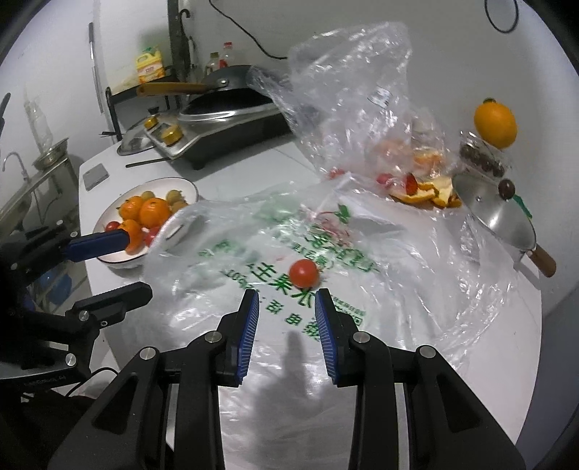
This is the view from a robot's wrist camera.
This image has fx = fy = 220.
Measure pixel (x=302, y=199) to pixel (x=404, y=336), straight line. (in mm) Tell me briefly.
Around 188 mm, point to point.
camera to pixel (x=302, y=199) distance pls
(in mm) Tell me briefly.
Roughly 265 mm from the viewpoint.
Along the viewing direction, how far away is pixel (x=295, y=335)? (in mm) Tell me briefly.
I'd say 180 mm.
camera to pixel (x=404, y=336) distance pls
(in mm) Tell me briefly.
It's roughly 166 mm from the lens.
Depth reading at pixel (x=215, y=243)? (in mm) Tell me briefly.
Its depth is about 251 mm.
